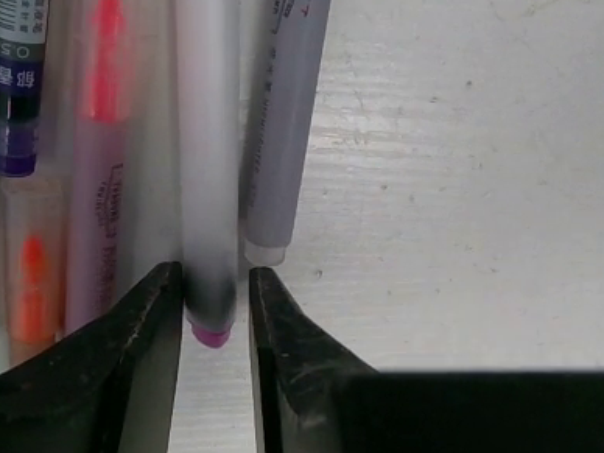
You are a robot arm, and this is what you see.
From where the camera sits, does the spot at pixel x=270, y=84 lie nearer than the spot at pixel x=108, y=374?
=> no
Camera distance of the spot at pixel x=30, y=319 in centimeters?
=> 13.8 centimetres
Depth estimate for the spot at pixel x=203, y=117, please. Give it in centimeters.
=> 12.3 centimetres
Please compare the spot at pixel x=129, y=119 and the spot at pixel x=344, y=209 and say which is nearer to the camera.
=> the spot at pixel x=129, y=119
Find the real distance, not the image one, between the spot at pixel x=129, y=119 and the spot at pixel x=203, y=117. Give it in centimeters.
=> 1.7 centimetres
